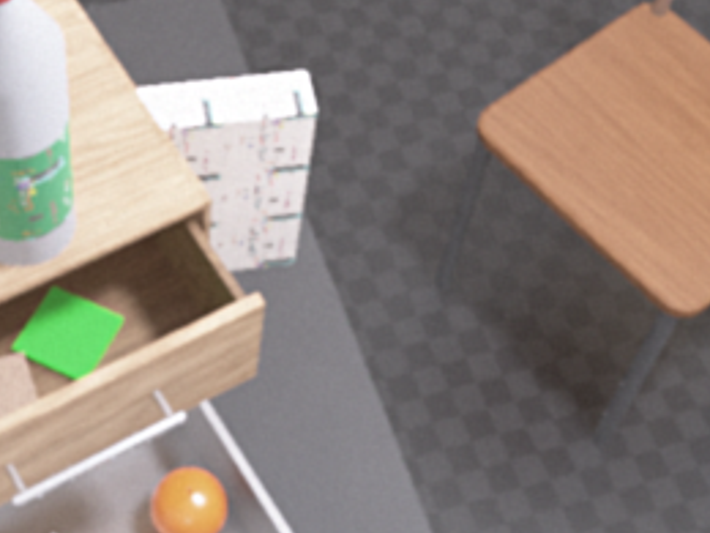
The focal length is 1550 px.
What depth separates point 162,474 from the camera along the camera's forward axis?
1649 mm

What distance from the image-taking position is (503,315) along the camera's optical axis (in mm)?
2709

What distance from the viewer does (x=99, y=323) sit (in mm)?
1405

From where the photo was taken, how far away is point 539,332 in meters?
2.700

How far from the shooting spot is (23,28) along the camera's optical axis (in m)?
1.066

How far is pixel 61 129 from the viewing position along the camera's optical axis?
1.162 metres

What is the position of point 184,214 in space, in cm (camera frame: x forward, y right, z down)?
(132.7, -14.8, -4.5)

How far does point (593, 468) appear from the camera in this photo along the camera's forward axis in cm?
257.5

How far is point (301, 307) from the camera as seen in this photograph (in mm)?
1788

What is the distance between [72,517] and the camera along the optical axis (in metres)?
1.612
